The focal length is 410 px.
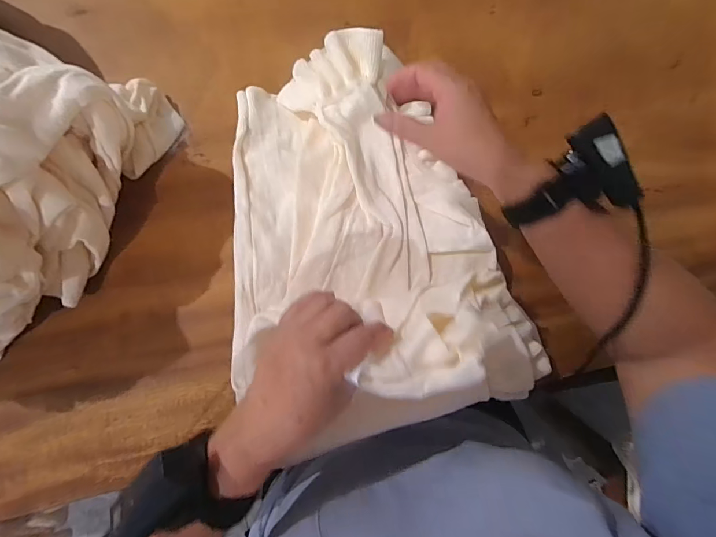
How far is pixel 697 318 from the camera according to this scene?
29.5cm

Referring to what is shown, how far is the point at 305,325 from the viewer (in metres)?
0.30

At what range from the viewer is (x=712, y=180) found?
435 millimetres

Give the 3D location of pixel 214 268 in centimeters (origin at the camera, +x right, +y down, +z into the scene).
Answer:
(-15.0, 0.0, 42.7)

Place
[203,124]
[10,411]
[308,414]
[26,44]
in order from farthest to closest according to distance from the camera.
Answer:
1. [203,124]
2. [10,411]
3. [26,44]
4. [308,414]

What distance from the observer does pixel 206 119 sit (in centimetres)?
46.6

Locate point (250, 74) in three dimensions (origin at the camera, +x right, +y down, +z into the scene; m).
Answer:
(-0.127, -0.231, 0.485)

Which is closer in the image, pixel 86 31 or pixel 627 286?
pixel 627 286

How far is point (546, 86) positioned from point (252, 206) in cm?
36.8

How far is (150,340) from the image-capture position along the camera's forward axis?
40.3cm

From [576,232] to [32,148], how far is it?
0.43 m

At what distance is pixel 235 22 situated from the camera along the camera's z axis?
50.0cm

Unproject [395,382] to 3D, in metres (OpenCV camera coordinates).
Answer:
(0.028, 0.085, 0.303)

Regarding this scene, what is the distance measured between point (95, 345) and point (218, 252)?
0.14 meters

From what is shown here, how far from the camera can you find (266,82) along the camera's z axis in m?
0.48

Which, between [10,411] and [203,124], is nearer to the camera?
[10,411]

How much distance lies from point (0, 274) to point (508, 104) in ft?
1.72

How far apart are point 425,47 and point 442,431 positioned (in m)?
0.44

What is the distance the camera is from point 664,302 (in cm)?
30.4

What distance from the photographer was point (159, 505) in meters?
0.25

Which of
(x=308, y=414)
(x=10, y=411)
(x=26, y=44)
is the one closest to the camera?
(x=308, y=414)

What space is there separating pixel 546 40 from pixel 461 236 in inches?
10.87

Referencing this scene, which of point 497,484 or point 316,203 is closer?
point 497,484
